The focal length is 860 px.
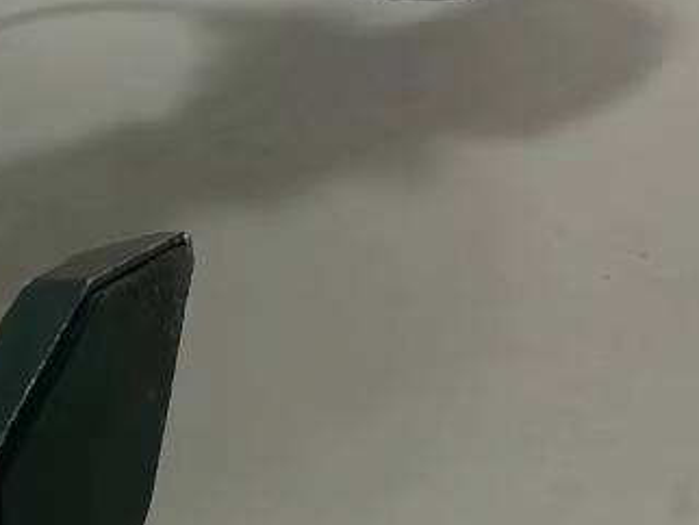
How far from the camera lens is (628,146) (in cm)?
23.4

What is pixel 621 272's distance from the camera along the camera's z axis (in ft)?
0.67

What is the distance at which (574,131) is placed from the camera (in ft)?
0.80

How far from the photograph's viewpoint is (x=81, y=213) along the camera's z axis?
25.3cm

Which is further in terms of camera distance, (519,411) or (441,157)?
(441,157)

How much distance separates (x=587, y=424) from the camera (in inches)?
7.02

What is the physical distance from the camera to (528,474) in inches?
6.82

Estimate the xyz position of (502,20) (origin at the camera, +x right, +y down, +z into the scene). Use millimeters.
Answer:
(54, -85, 290)

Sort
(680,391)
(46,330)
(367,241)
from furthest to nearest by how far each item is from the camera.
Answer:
(367,241), (680,391), (46,330)

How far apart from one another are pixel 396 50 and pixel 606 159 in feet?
0.29

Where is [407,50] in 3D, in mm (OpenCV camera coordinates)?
(20, -73, 286)

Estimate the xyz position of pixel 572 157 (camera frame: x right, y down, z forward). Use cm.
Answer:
(6.2, -3.0, 23.5)

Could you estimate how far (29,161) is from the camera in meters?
0.28

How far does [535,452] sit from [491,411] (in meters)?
0.01

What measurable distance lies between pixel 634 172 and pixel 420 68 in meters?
0.08

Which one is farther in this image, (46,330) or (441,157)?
(441,157)

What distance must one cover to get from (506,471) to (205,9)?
0.750ft

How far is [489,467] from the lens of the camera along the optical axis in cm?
17.6

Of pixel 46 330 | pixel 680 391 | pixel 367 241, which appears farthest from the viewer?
pixel 367 241

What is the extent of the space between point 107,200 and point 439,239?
0.10 meters

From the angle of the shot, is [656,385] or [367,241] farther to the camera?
[367,241]

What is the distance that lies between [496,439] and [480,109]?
0.11 m

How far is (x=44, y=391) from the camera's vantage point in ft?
0.22
